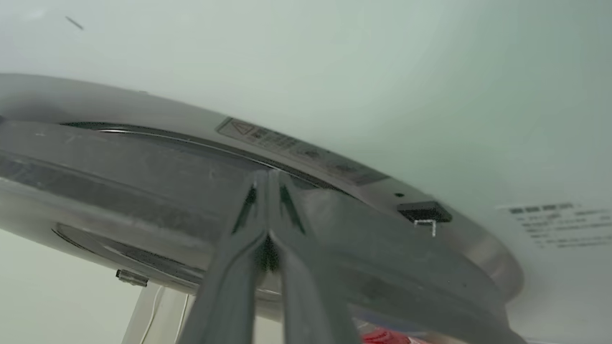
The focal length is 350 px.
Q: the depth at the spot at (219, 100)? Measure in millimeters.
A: I'd say 120 mm.
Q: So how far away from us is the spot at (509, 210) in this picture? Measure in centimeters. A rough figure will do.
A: I'd say 15 cm.
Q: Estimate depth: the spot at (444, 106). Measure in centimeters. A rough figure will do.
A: It's roughly 11 cm from the lens.
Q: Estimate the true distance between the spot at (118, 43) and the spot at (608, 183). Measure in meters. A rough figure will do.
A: They're about 0.17 m apart.
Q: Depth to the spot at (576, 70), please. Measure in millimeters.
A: About 88 mm.
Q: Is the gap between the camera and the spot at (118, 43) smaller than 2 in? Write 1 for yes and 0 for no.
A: 0
